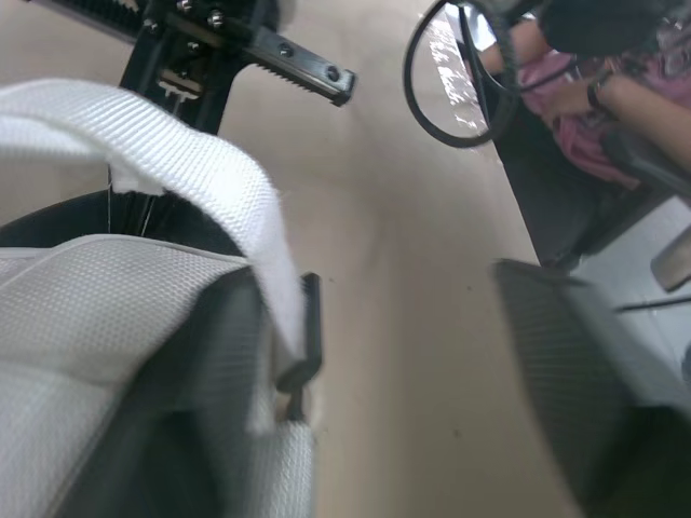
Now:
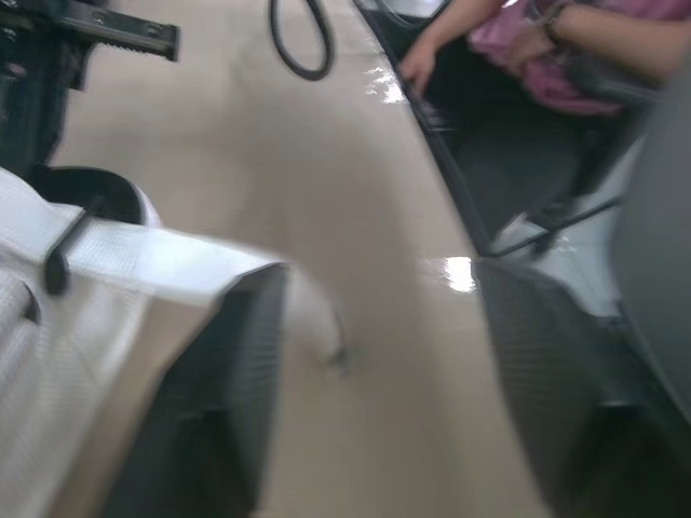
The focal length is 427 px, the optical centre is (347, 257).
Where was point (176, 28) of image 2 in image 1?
[354, 75]
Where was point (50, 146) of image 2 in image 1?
hidden
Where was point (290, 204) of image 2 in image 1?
[407, 267]
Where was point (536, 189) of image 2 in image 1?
[542, 240]
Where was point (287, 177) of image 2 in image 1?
[402, 234]
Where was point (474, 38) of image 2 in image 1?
[515, 80]
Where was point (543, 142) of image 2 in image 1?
[558, 197]
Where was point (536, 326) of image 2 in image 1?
on the gripper
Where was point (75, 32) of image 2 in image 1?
[255, 59]
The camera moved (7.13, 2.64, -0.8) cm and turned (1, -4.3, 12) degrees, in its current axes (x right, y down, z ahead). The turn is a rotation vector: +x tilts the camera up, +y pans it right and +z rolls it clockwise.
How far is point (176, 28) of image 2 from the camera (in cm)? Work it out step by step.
Same point in image 1: (354, 75)
Lens distortion: small
Without the rotation = (354, 75) rotated by (-1, 4.3, -12) degrees = (349, 83)
Parallax in x = 349 - 176 = 173 px
Pixels from centre = 349 - 347 = 2 px
Depth = (focal length × move right - pixels from centre × move ahead) / parallax = (427 × 7.13 - 2 × (-0.8)) / 173 = (3044.51 - (-1.6)) / 173 = 3046.11 / 173 = 17.6 cm
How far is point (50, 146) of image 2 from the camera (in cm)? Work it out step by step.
Same point in image 1: hidden, so can't triangulate
Estimated depth ≈ 16.8 cm
